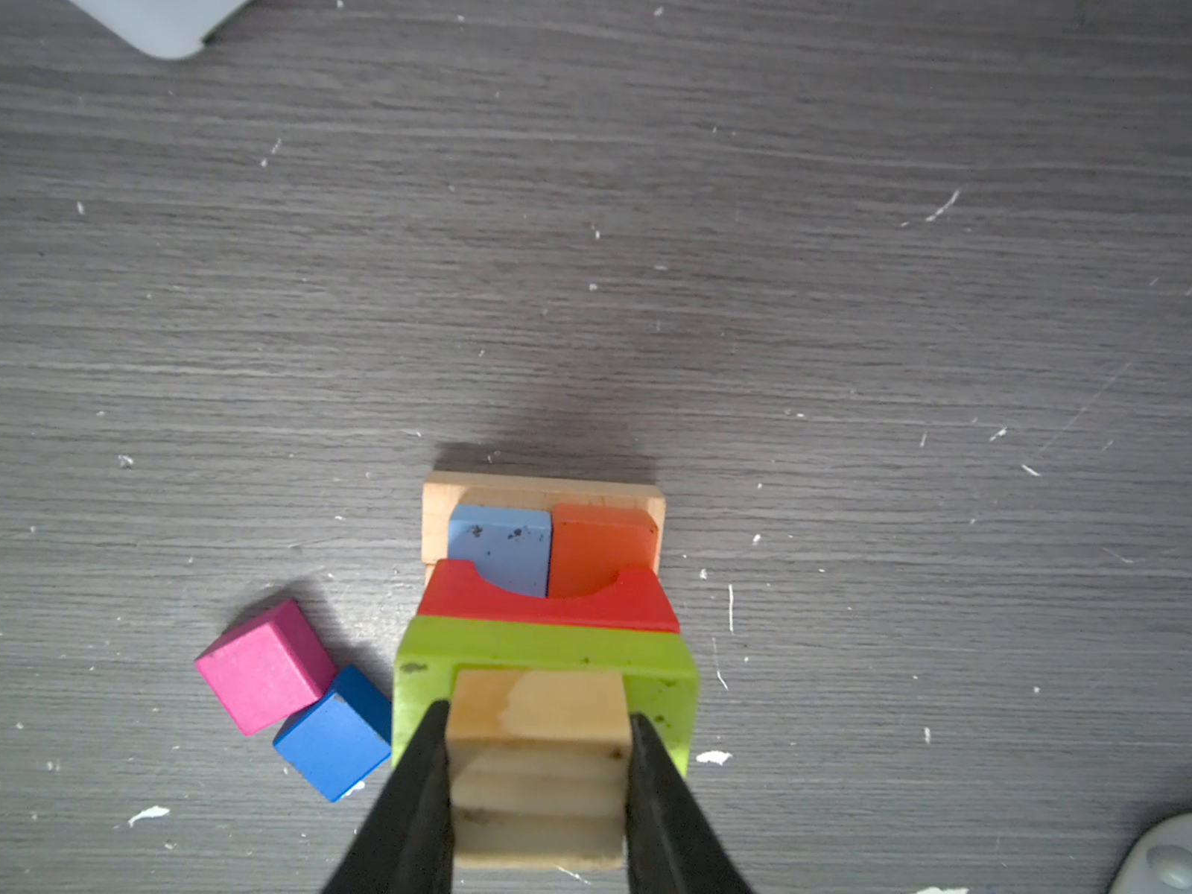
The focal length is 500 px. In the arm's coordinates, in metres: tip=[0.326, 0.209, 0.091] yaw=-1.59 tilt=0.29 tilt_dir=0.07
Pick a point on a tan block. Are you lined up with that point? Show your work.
Tan block: at (539, 773)
Going straight down, the gripper lands at: (554, 735)
Error right in the picture: about -0.002 m
Error up in the picture: about 0.003 m
Picture right, in the arm's axes = (cos(yaw), sin(yaw)) = (cos(-1.59), sin(-1.59)) = (-0.019, -1.000)
Picture up, in the arm's axes = (-sin(yaw), cos(yaw)) = (1.000, -0.019)
Move = error right * picture right + error up * picture up = -0.002 * (-0.019, -1.000) + 0.003 * (1.000, -0.019) = (0.003, 0.002) m
Target = tip + move = (0.326, 0.209) + (0.003, 0.002) = (0.329, 0.211) m
Length of the move = sqrt(0.003^2 + 0.002^2) = 0.004 m
Lined up (within 0.02 m)? 0.004 < 0.02, so yes
